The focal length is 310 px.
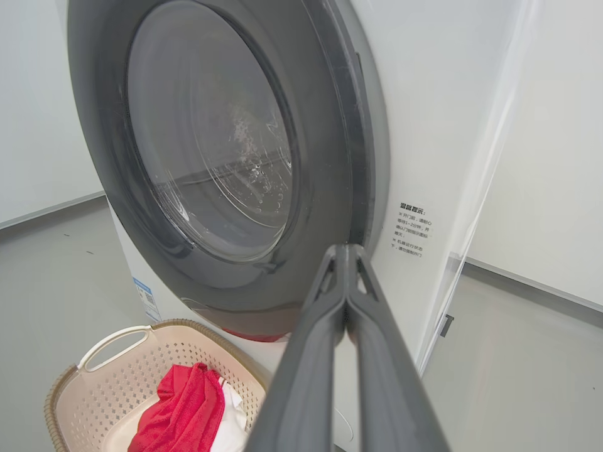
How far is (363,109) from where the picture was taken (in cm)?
20.3

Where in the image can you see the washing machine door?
[208,144]

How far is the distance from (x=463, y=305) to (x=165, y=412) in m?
0.73

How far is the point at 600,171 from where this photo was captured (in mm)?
560

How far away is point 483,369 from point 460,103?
62.8cm

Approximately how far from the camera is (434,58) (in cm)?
20.6

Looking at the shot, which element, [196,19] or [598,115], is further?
[598,115]

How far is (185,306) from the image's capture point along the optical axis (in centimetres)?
53.1

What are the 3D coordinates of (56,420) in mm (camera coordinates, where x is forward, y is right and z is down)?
(380, -306, 241)

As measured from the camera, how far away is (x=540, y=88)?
0.58 m

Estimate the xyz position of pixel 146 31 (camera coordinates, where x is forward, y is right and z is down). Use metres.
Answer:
(0.332, -0.154, -0.194)

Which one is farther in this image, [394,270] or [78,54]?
[78,54]

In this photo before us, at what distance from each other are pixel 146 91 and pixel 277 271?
0.27 m

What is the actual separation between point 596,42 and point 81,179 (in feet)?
4.48

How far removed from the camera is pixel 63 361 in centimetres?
62.2

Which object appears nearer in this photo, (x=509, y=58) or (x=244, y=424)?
(x=509, y=58)

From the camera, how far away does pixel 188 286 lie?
441 mm

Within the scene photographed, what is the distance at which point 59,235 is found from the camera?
108.0 centimetres
